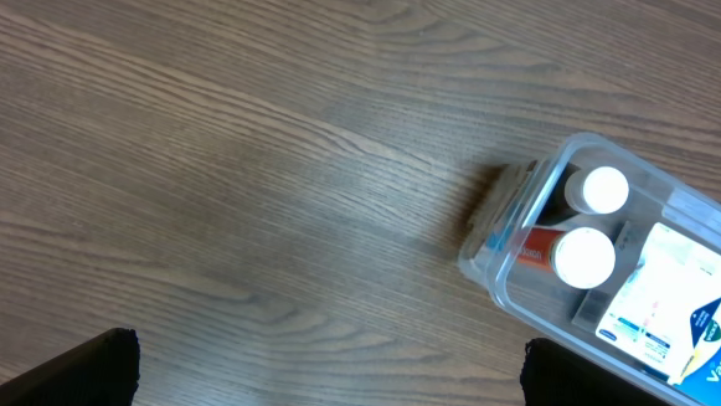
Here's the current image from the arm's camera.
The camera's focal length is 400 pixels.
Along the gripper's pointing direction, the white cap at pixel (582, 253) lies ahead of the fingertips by 12 cm.
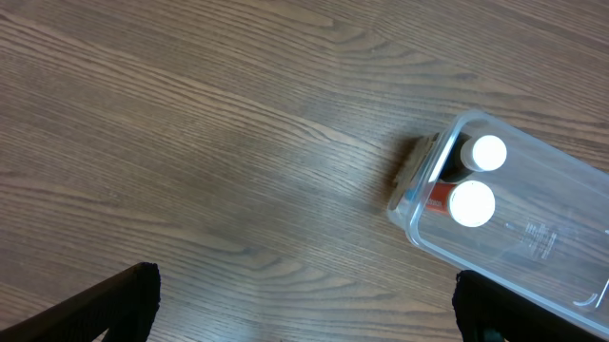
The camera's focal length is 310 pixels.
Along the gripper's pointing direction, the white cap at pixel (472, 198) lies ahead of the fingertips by 14 cm.
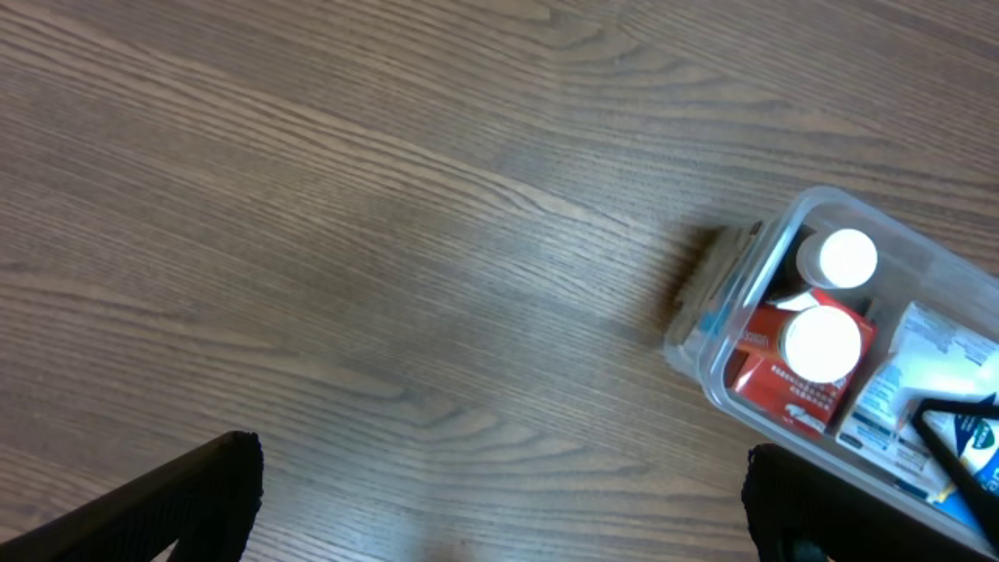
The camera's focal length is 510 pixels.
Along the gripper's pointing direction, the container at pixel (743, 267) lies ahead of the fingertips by 17 cm.
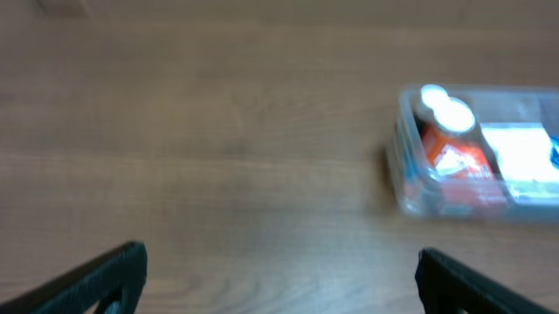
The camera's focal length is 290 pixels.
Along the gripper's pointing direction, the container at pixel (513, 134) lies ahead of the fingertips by 27 cm.
